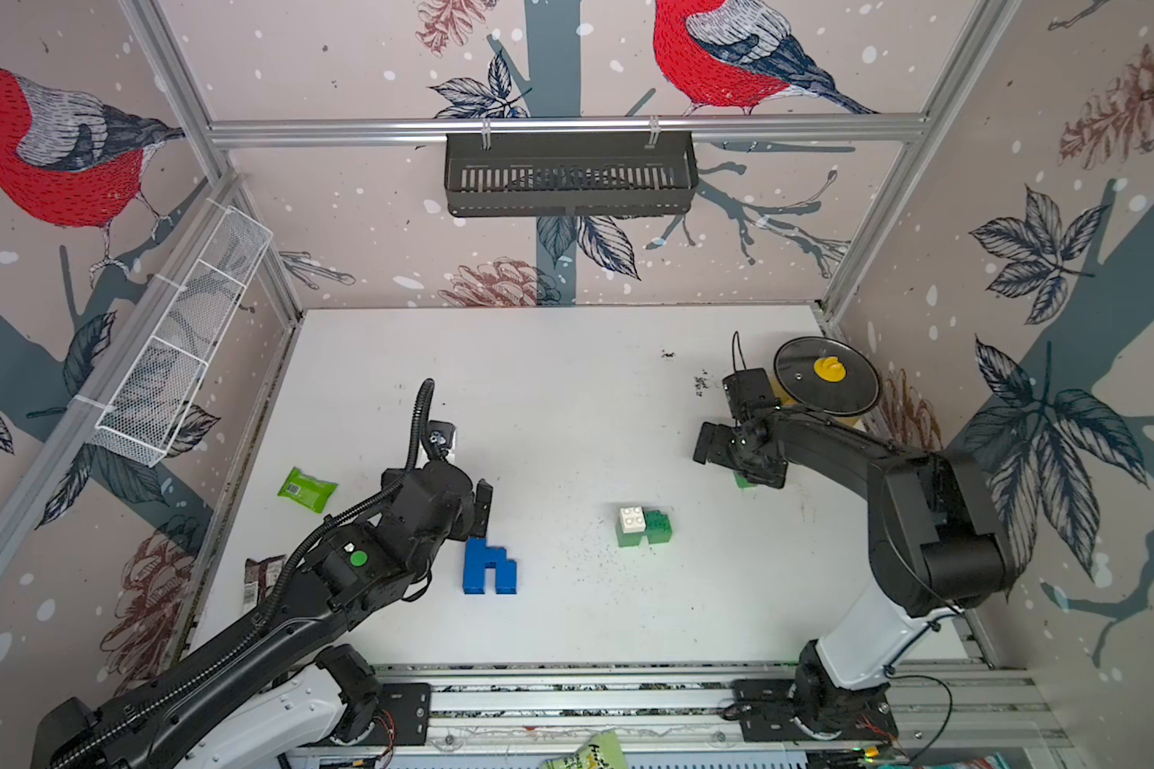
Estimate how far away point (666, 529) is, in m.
0.873
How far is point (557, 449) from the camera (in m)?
1.001
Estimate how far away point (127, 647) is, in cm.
77.9
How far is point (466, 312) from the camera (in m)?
1.263
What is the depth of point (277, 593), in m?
0.492
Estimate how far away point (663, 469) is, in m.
0.988
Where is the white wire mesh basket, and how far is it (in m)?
(139, 424), 0.729 m
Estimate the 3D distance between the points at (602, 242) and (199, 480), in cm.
86.0
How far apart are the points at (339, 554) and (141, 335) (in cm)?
43.8
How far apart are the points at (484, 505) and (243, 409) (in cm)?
67.6
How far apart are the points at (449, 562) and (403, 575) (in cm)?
35.2
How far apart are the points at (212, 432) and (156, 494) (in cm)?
16.1
